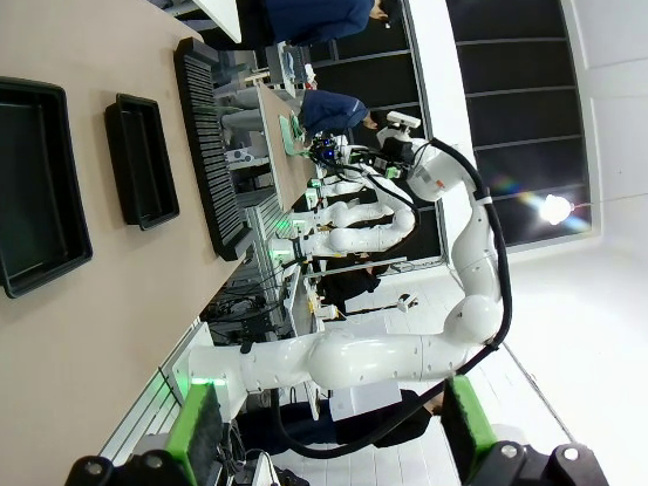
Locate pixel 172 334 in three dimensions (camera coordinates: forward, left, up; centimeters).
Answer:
(62.1, 23.6, -14.1)

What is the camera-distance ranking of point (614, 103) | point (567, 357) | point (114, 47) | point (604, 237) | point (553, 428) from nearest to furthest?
point (114, 47), point (553, 428), point (567, 357), point (614, 103), point (604, 237)

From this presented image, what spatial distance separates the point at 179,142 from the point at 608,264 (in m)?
5.44

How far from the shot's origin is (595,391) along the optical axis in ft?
9.54

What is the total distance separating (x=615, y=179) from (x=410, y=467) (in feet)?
14.05

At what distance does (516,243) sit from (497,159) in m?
1.18

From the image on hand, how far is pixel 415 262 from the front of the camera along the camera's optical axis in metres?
5.80

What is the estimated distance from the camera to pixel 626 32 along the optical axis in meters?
3.49

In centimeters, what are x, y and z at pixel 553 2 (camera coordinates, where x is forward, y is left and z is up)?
(452.4, -310.9, 331.5)

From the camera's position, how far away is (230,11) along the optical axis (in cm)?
131.2

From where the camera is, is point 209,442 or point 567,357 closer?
point 209,442

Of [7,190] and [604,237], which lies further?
[604,237]

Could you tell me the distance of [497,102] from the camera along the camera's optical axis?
4992 mm

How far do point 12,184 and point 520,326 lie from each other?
4594 millimetres

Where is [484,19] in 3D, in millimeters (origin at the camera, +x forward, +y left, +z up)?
(4735, -2079, 2946)

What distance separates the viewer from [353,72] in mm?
5209

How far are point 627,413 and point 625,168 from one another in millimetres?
3100

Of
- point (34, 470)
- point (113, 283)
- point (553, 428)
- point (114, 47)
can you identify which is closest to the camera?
point (34, 470)

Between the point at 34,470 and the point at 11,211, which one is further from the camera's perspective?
the point at 11,211

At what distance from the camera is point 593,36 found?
4.11 metres

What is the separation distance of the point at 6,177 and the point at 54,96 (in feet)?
0.33

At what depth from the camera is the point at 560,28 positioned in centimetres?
460.7

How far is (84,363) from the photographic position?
0.39 meters
